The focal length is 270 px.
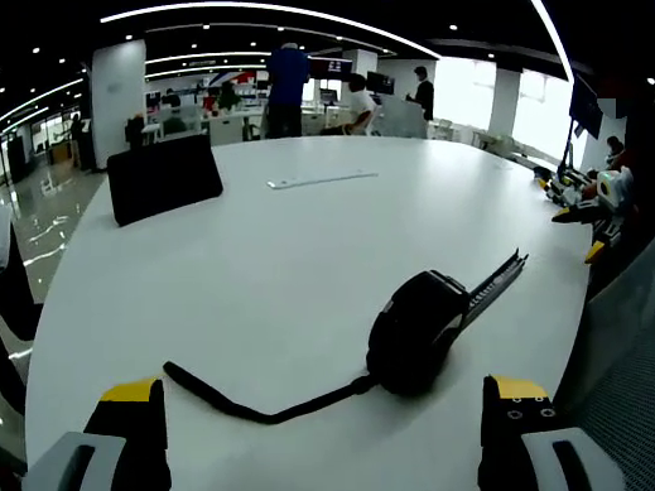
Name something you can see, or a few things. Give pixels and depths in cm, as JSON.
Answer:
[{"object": "tape measure", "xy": [417, 328], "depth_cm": 16.4}]

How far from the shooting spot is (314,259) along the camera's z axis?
0.34 m

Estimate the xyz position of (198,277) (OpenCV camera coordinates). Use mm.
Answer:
(-153, 37, 293)

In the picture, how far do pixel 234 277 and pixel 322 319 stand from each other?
4.67 inches

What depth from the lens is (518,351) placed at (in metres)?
0.21

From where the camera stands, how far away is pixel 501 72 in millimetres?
3795

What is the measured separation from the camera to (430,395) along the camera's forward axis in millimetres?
184

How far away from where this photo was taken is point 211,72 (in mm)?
5186

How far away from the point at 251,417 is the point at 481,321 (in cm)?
24.8

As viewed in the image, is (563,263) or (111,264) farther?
(563,263)

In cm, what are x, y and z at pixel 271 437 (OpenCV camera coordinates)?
(-4.0, 13.4, 15.1)

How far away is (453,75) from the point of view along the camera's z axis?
15.385ft

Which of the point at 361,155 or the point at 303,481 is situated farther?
the point at 361,155

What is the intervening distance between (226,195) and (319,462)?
0.48 meters

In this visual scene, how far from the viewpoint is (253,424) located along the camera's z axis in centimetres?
15.8

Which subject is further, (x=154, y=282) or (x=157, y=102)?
(x=157, y=102)

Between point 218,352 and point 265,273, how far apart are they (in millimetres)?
119

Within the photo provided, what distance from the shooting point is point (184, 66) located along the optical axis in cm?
479.0
